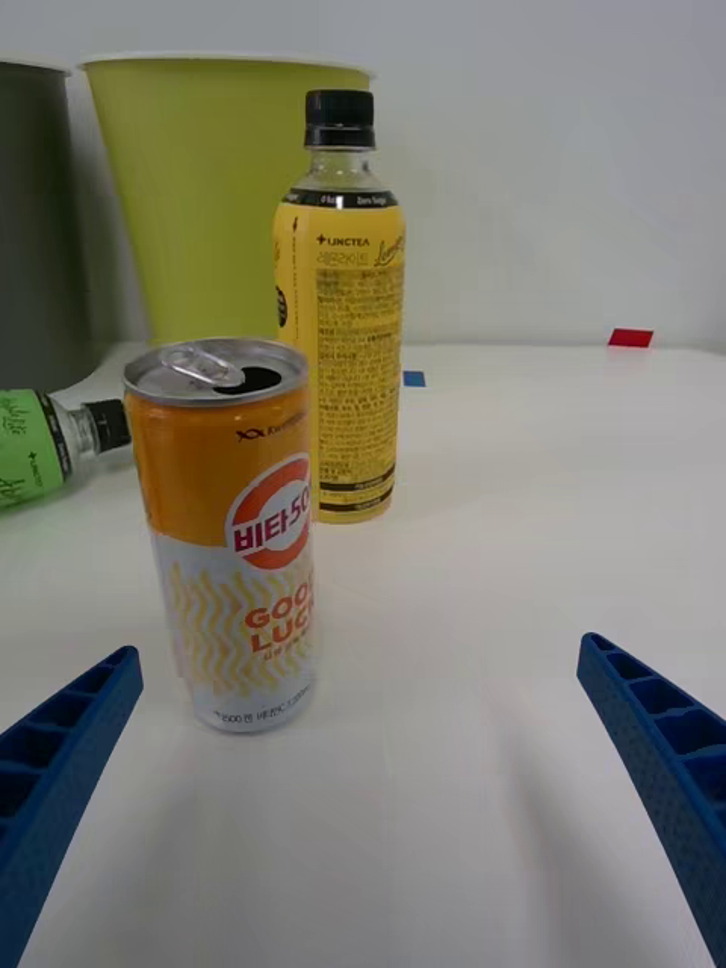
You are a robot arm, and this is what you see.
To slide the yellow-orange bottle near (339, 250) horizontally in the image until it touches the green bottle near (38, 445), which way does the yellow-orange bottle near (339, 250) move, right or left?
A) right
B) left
B
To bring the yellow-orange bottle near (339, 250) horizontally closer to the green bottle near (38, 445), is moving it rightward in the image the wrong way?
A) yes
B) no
A
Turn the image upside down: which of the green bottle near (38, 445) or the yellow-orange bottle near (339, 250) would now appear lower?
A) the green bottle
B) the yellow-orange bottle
B
